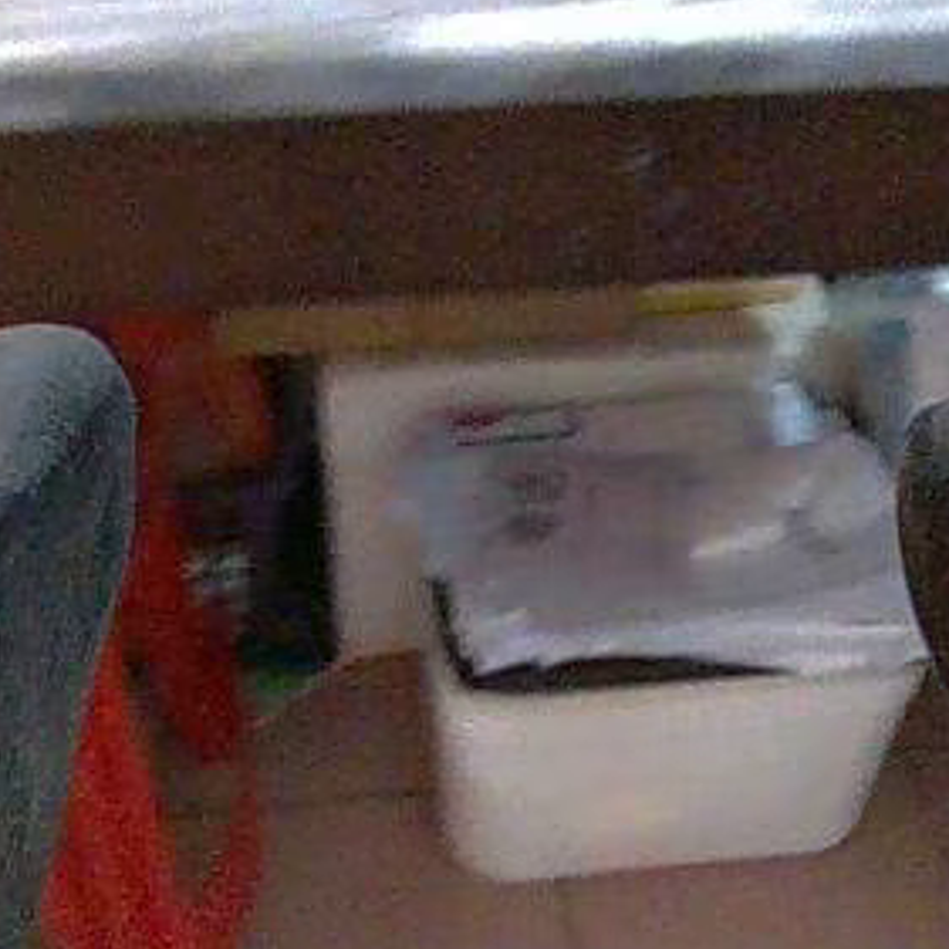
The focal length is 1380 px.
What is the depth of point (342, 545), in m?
1.008
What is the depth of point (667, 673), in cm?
82.6
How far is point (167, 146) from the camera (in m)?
0.363
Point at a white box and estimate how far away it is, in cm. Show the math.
Location: (731, 768)
Endpoints: (438, 760), (873, 781)
Span in pixels = sqrt((873 - 438)^2 + (781 - 760)^2) = 436 px
Real span ≈ 29.7 cm
Depth = focal length * real span / span in pixels = 1380 * 29.7 / 436 = 94.0 cm
